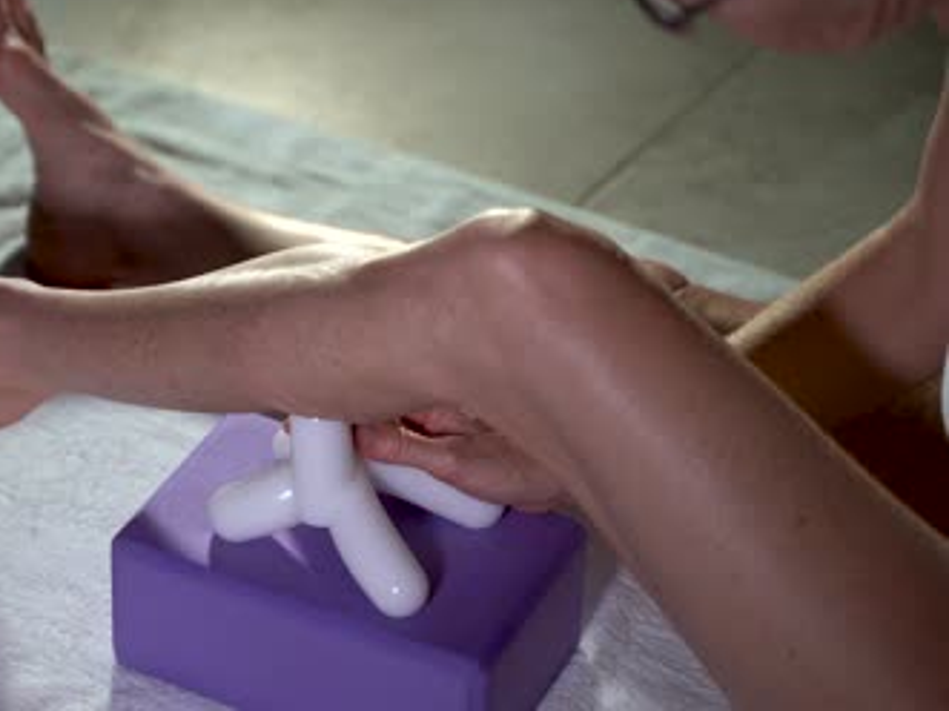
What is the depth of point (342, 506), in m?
1.283
